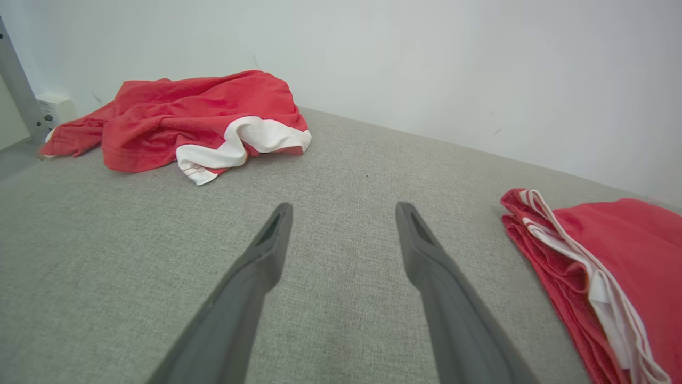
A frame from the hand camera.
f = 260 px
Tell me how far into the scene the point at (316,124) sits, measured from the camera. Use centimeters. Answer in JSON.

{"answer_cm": 36.5}

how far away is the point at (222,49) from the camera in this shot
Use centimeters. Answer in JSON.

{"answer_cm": 55.2}

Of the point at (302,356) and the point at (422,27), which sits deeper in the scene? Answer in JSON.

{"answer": "point at (422,27)"}

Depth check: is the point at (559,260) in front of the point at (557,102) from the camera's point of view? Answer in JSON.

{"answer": true}

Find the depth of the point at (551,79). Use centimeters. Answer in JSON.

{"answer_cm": 49.6}

